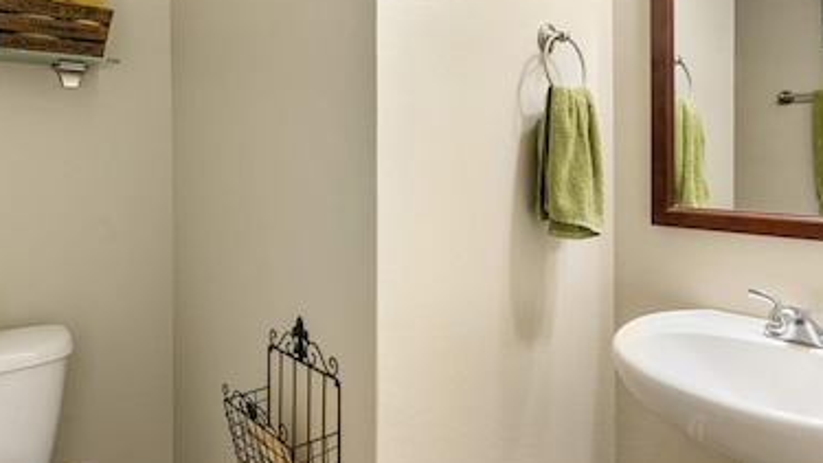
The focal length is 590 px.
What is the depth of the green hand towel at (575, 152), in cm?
130.6
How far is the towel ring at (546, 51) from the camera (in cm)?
139.4
